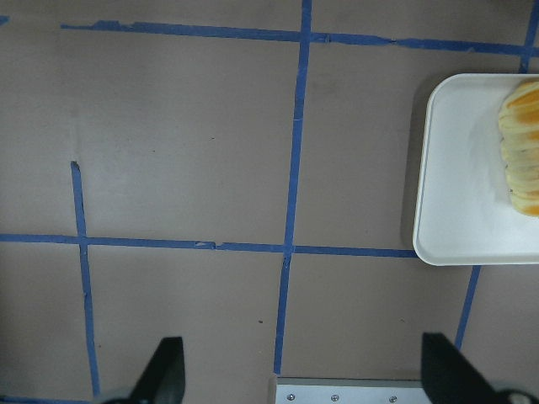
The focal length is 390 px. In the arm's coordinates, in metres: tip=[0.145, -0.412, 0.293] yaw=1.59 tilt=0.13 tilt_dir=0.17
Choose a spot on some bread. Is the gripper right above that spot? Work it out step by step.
Bread: at (519, 113)
Going straight down, the gripper lands at: (276, 190)
Gap right in the picture ≈ 0.248 m
Gap up in the picture ≈ 0.082 m
Picture right, in the arm's axes = (cos(yaw), sin(yaw)) = (cos(1.59), sin(1.59)) = (-0.019, 1.000)
Picture up, in the arm's axes = (-sin(yaw), cos(yaw)) = (-1.000, -0.019)
Move = gap right · picture right + gap up · picture up = 0.248 · (-0.019, 1.000) + 0.082 · (-1.000, -0.019) = (-0.087, 0.246) m
Target = tip + move = (0.145, -0.412) + (-0.087, 0.246) = (0.058, -0.166) m
Distance to move = √((-0.087)² + 0.246²) = 0.261 m
Lined up (within 0.02 m)? 0.261 ≥ 0.02, so no
